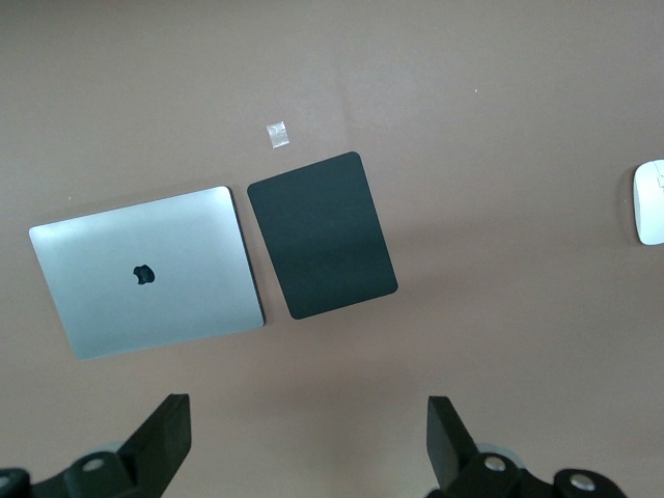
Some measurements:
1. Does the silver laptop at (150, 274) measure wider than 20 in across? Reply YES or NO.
NO.
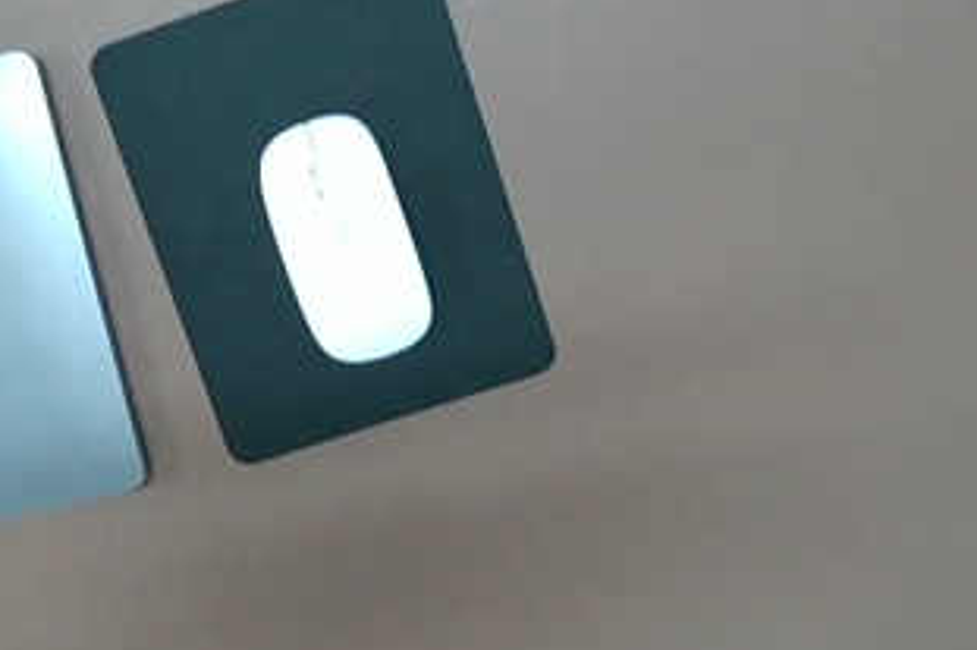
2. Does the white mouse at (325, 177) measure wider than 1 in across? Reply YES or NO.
YES.
